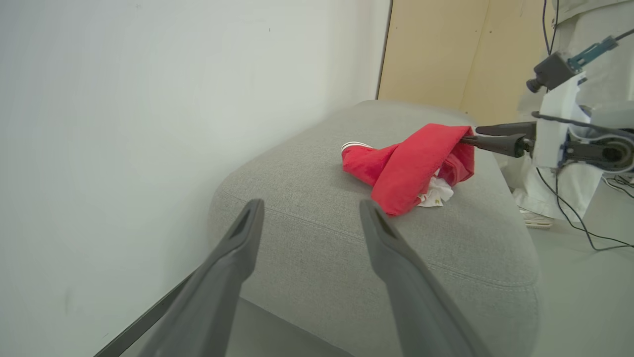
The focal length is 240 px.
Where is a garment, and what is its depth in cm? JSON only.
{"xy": [575, 175], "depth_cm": 70.2}
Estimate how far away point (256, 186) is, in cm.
40.0
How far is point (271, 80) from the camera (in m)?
0.648
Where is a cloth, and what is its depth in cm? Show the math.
Position in the image: (397, 169)
Endpoints: (363, 181), (473, 155)
Size in pixels = sqrt((473 - 363)^2 + (181 - 155)^2) = 113 px
Physical size: about 16.7 cm
Depth = focal length * physical size / size in pixels = 240 * 16.7 / 113 = 35.5 cm
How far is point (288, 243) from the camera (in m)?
0.356
